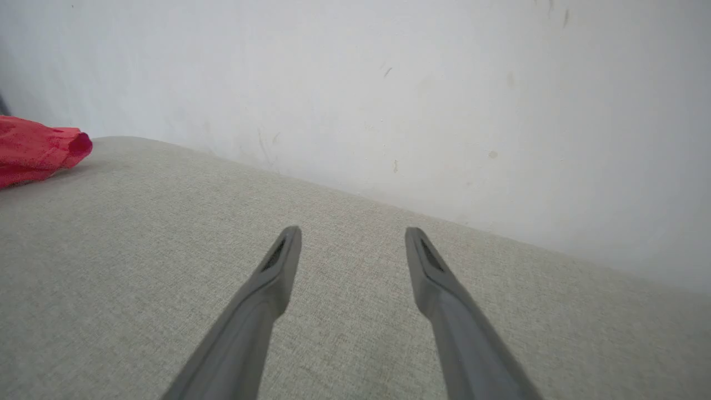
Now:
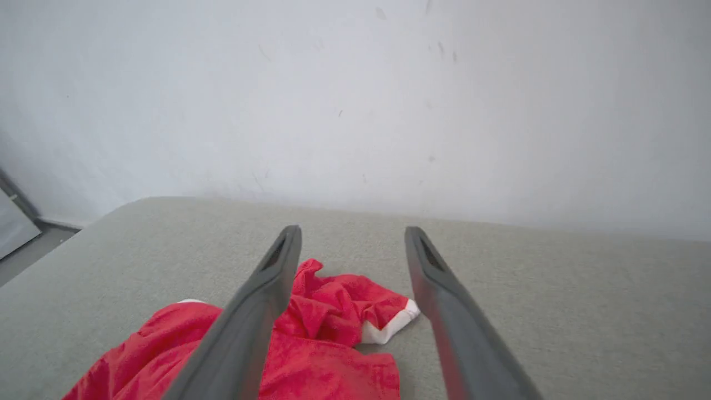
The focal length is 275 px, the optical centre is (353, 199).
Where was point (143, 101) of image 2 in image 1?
[151, 19]
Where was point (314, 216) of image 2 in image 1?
[325, 193]
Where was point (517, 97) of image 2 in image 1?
[635, 93]
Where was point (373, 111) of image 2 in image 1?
[432, 77]
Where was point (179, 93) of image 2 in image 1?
[195, 14]
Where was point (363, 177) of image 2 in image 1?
[393, 163]
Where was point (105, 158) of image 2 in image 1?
[98, 85]
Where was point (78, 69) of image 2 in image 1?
out of view
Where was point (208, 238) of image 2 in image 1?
[177, 187]
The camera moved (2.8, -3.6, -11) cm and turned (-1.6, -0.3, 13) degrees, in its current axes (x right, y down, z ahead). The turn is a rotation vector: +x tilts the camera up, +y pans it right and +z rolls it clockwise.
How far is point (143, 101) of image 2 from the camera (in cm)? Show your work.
In image 1: (151, 19)
Lens distortion: too large to triangulate
Depth by eye: about 58.2 cm
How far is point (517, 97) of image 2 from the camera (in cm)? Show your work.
In image 1: (635, 93)
Lens distortion: too large to triangulate
Depth by eye: about 36.0 cm
